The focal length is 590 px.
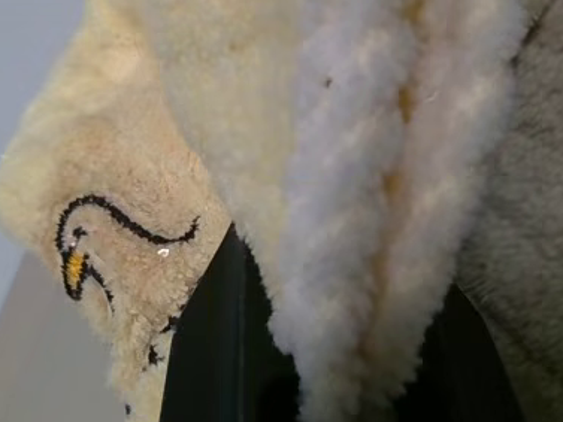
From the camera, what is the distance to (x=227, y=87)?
73mm

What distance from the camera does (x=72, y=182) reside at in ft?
0.409

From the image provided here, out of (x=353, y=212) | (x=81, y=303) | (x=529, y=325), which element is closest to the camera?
(x=353, y=212)

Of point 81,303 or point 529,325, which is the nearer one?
point 529,325

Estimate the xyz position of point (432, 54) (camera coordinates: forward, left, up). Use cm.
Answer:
(6.5, -1.7, 1.8)

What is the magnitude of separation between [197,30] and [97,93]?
5.6cm

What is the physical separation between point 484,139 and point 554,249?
0.079ft

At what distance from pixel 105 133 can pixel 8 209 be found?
30 millimetres

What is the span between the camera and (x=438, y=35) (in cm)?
6.6

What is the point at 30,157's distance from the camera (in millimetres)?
130

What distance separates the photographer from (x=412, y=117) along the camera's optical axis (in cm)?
6.5

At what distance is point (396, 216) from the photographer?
0.065m

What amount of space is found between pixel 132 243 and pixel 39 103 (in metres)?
0.046

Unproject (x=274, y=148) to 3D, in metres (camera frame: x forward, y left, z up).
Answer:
(0.065, 0.001, 0.007)

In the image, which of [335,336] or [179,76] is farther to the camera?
[179,76]

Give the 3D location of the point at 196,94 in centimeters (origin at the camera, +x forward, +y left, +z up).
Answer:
(8.1, 1.2, 1.6)

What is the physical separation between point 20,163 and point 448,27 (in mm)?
102

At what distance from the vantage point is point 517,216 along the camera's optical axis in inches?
3.23

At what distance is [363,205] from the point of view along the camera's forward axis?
0.199ft

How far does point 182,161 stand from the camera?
11.1 cm

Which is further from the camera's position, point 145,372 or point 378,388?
point 145,372

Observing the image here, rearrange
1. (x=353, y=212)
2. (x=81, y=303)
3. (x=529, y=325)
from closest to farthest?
1. (x=353, y=212)
2. (x=529, y=325)
3. (x=81, y=303)

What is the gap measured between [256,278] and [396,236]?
0.052 ft
